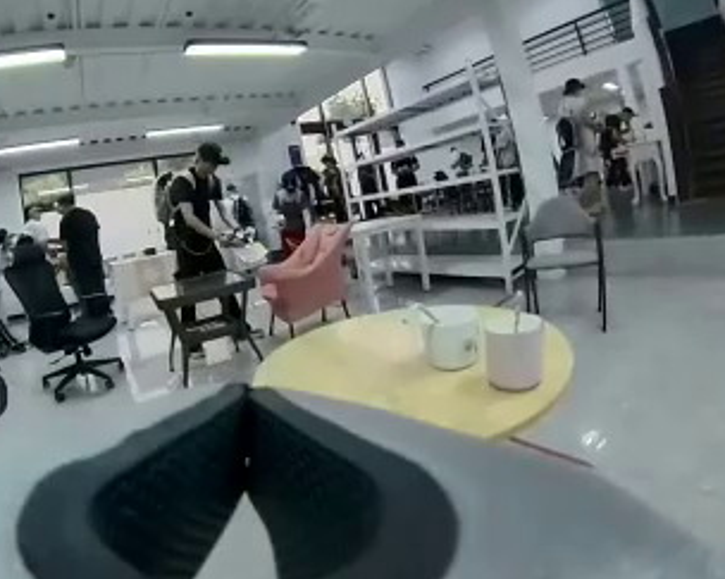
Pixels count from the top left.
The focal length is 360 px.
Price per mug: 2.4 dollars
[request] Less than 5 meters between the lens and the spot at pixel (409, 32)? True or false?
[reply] true
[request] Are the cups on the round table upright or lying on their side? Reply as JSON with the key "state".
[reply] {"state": "upright"}
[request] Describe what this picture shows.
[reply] A gripper is near a round yellow table holding two white cups, in a bright room with chairs, white shelves and several people in the background.
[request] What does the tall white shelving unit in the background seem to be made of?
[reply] It seems to be made of white-painted metal.
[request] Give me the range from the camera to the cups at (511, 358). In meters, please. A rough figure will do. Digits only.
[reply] 0.6
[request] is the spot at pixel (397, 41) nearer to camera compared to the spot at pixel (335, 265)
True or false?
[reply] false
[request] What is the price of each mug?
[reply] 2.4 dollars
